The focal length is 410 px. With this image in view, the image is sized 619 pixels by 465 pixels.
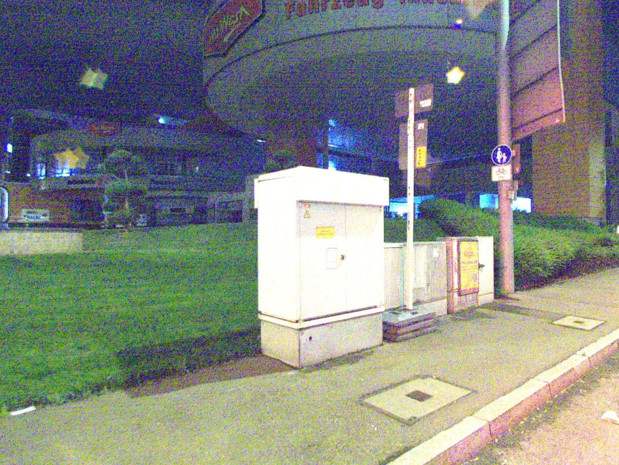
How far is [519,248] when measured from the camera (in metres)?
8.94

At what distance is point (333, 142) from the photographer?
4770cm

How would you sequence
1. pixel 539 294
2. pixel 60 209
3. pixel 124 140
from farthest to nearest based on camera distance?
pixel 60 209 > pixel 124 140 > pixel 539 294

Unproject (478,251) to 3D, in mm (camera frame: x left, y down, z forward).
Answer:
(-2927, 315, 6877)

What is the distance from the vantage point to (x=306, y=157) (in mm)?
46006

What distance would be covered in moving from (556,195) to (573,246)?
601 inches

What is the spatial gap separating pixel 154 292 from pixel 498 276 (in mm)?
6969

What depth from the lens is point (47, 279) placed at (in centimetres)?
564

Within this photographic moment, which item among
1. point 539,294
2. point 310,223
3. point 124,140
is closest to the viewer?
point 310,223

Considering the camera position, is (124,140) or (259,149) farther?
(259,149)

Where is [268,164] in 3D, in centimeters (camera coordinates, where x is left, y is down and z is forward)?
(132, -214, 1347)

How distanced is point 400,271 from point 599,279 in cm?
772

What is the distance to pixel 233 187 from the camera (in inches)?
2094

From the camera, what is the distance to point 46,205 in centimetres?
5700

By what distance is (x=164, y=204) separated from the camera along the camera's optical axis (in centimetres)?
6704

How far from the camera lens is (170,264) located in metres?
7.37

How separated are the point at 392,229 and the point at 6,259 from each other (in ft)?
33.0

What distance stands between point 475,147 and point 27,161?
191 feet

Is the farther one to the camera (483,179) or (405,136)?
(483,179)

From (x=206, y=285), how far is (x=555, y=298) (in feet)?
20.5

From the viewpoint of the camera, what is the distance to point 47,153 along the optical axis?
171ft

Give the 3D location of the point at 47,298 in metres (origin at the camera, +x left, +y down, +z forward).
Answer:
(3.13, 0.76, 5.12)

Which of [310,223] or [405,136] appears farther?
[405,136]
